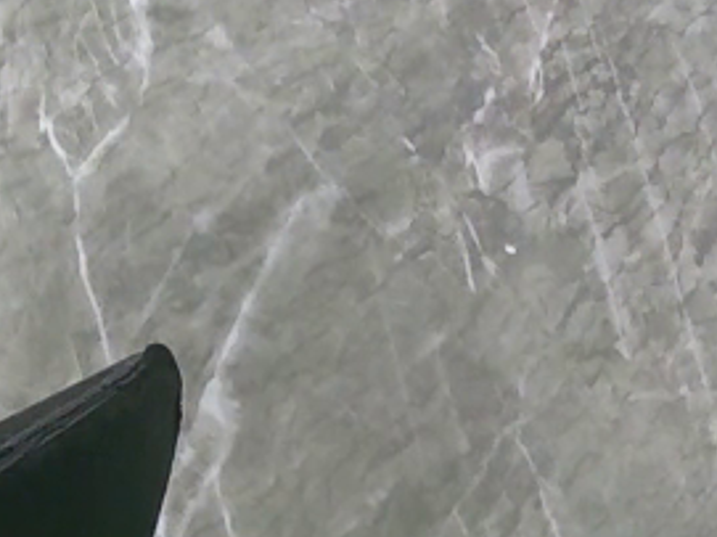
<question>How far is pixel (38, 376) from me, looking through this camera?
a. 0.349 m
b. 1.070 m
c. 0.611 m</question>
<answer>a</answer>
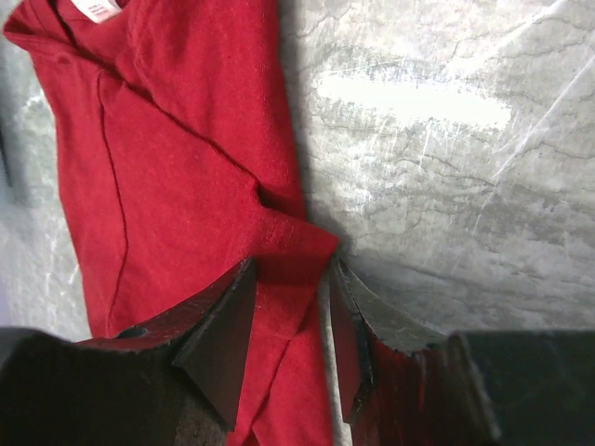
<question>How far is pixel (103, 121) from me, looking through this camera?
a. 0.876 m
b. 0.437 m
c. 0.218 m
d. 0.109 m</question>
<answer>c</answer>
